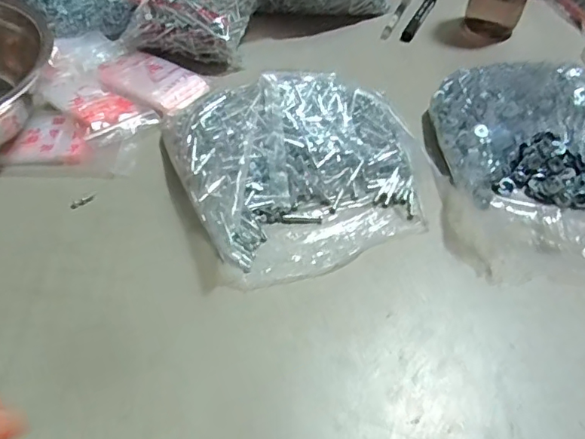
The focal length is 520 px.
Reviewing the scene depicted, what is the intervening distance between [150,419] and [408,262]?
22.4 cm

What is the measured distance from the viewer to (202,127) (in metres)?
0.45

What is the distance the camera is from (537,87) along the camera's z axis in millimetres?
491

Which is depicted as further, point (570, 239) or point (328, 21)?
point (328, 21)

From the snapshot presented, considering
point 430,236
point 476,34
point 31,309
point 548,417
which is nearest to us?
point 548,417

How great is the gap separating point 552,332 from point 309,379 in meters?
0.18

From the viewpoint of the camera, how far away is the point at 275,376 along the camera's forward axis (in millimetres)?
357

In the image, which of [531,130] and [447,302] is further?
[531,130]

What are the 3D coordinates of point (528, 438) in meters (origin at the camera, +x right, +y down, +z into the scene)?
(0.150, 0.140, 0.332)

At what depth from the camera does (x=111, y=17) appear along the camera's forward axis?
1.927 feet

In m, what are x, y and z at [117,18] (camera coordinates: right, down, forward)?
(-0.199, -0.228, 0.590)

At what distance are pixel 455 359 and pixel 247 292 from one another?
157 millimetres

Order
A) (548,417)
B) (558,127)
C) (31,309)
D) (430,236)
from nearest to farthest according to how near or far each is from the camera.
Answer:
1. (548,417)
2. (31,309)
3. (430,236)
4. (558,127)

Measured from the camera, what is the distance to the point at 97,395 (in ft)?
1.12

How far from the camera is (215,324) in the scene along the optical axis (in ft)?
1.23

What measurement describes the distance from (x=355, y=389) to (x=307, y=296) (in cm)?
7.7

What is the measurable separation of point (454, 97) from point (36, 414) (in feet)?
1.43

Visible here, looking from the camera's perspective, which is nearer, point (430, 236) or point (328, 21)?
point (430, 236)

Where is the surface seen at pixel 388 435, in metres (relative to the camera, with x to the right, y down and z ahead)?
(0.062, 0.140, 0.339)

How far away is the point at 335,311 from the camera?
15.49 inches

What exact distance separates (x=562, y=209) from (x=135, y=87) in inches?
16.64

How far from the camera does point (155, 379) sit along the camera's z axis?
347 millimetres

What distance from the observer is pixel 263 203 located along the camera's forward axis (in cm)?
43.8
